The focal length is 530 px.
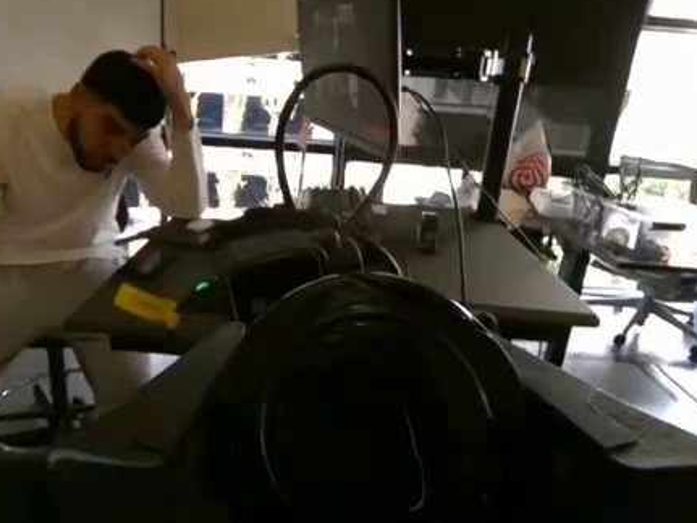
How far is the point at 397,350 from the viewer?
7.8cm

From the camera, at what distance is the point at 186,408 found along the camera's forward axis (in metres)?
0.067

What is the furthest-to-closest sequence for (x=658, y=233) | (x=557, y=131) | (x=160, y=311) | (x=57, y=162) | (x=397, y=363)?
(x=557, y=131) → (x=658, y=233) → (x=57, y=162) → (x=160, y=311) → (x=397, y=363)

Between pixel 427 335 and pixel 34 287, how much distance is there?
1.259 meters

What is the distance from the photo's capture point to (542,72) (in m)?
3.085

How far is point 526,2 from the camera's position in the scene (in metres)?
2.927

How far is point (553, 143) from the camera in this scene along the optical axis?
3.275 meters

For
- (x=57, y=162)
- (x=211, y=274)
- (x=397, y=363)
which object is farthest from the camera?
(x=57, y=162)

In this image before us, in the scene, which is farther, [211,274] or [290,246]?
[211,274]

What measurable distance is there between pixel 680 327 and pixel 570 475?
3586 mm

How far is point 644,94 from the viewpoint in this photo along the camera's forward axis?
11.111 feet

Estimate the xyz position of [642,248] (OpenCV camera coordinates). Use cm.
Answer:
(111.7, -5.0, 209.3)

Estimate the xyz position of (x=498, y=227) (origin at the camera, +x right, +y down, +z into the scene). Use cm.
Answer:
(33.0, -7.6, 119.3)

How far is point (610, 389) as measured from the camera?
2554 mm

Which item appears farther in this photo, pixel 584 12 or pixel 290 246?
pixel 584 12

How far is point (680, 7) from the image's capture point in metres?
3.254

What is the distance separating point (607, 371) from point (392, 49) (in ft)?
8.115

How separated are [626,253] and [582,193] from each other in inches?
17.65

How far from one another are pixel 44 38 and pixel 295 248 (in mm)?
2352

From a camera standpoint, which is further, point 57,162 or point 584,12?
point 584,12

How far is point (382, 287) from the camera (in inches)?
3.21

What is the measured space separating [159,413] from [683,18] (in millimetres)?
4060

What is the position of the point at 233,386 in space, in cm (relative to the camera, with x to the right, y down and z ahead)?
(-1.8, 1.9, 8.0)
